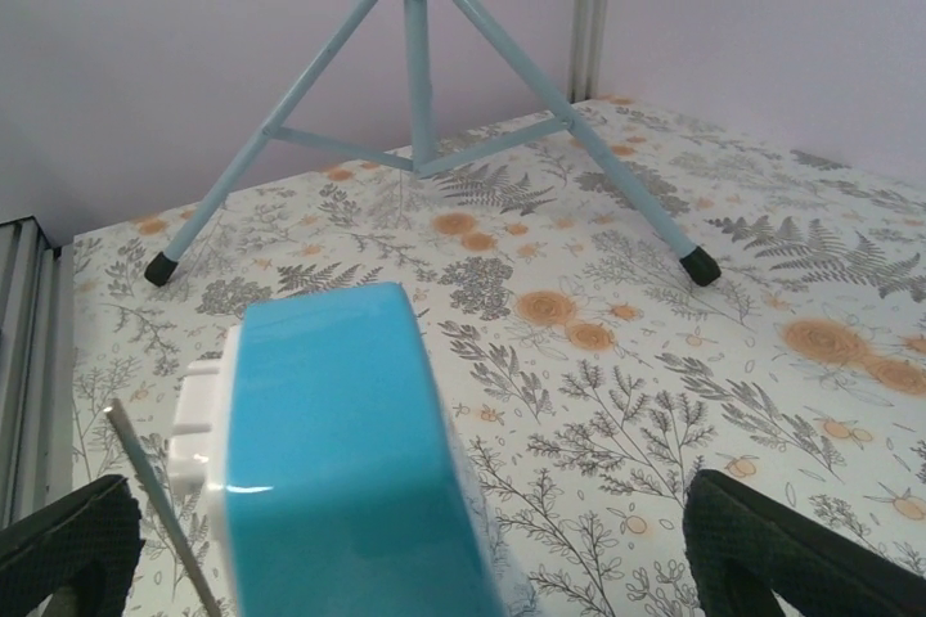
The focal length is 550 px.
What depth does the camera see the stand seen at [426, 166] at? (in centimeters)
Its depth is about 49cm.
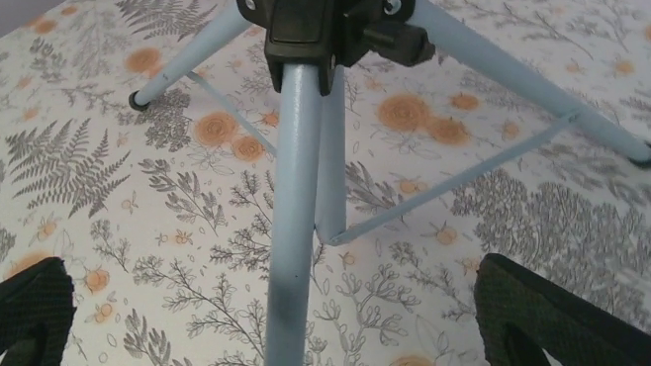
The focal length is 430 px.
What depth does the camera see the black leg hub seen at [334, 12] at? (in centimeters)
Its depth is about 13cm.
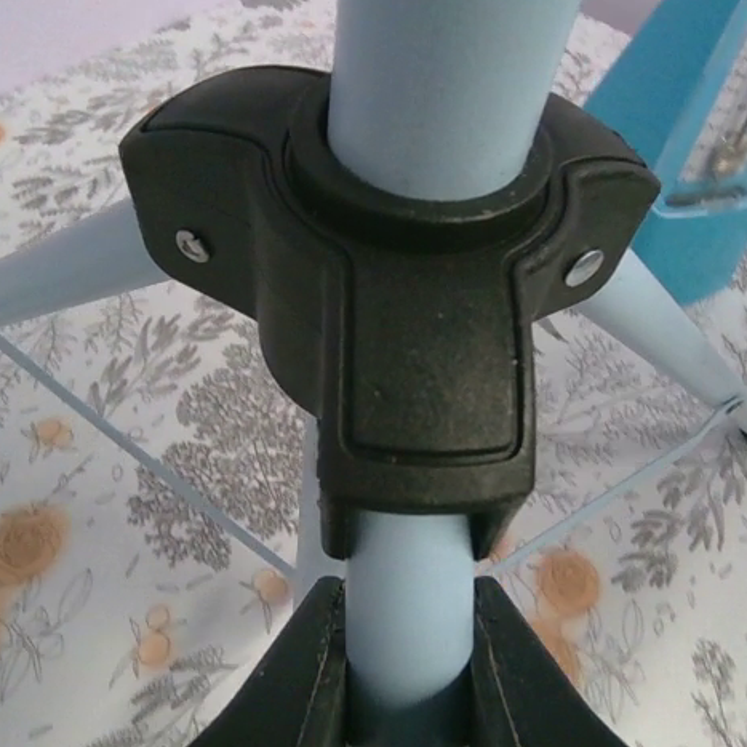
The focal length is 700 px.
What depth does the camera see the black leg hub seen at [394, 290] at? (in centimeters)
Its depth is about 7cm.
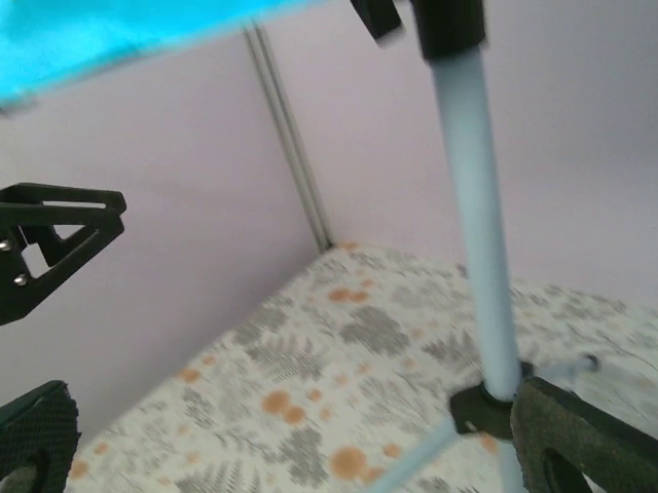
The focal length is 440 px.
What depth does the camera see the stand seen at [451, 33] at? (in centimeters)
Its depth is about 16cm.
